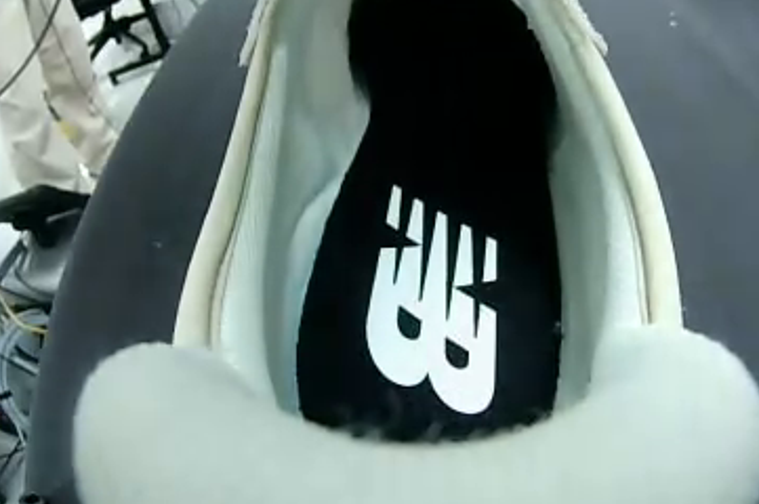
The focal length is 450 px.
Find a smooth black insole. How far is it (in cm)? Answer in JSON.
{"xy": [432, 305], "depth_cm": 10.0}
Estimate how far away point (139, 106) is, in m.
0.217
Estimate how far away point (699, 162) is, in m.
0.177
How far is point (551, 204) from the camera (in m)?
0.117
